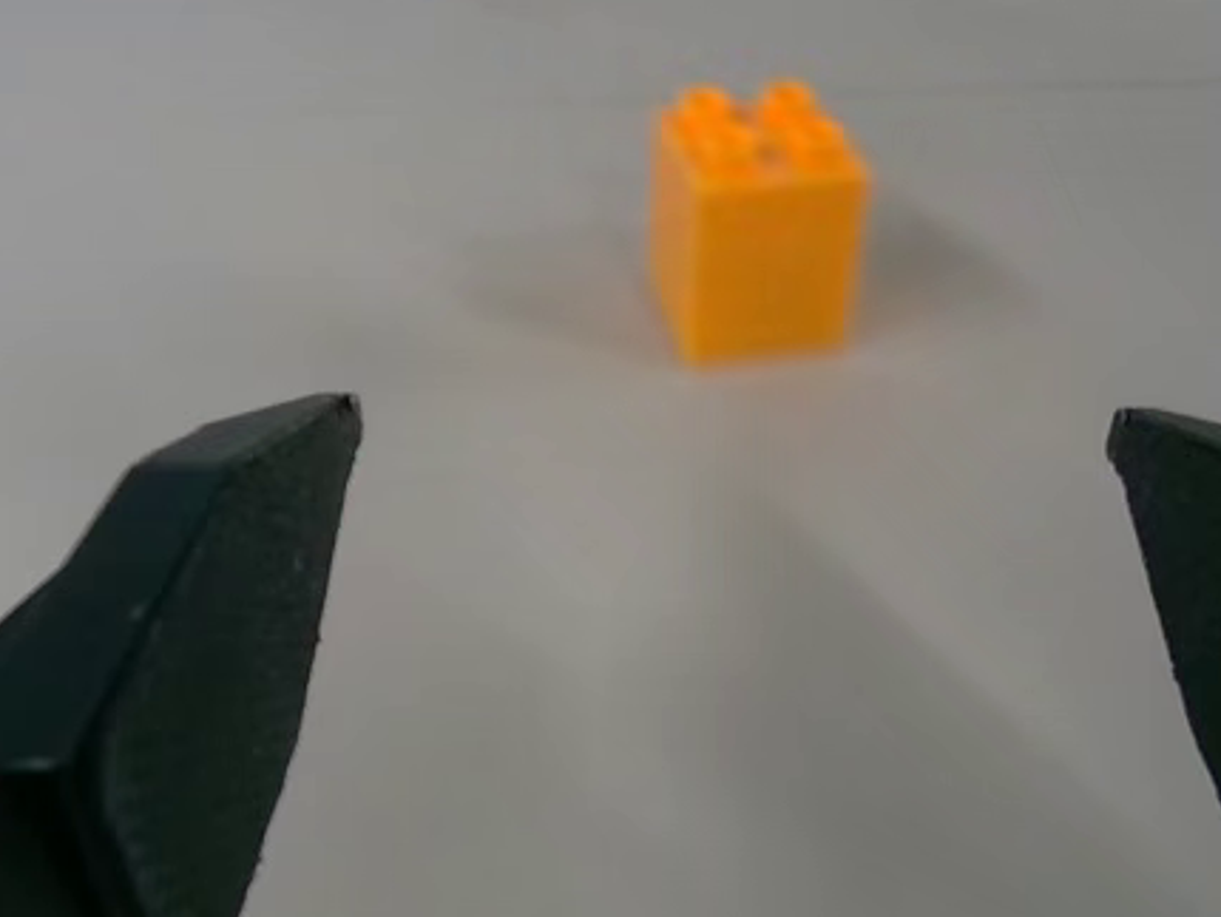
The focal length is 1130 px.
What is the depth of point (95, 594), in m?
0.06
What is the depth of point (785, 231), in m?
0.20
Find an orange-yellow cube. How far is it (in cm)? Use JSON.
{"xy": [759, 188], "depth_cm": 20.0}
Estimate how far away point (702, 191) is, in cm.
19.8
